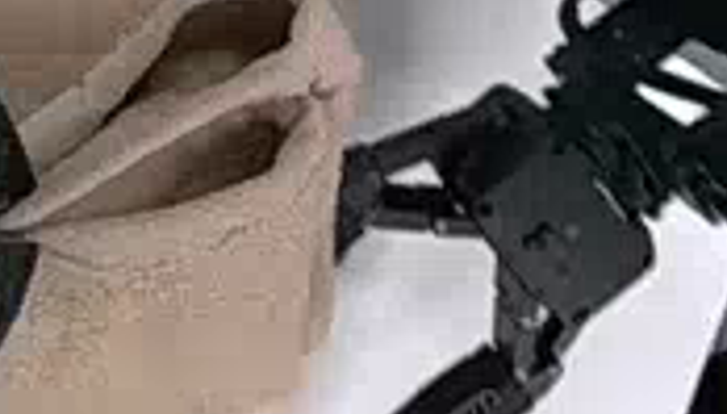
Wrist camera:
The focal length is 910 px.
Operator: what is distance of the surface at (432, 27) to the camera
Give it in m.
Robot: 0.425 m
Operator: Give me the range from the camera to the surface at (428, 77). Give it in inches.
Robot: 17.0 in
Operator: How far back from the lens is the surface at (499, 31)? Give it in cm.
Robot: 45.4 cm
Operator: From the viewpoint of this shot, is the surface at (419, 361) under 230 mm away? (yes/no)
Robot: No
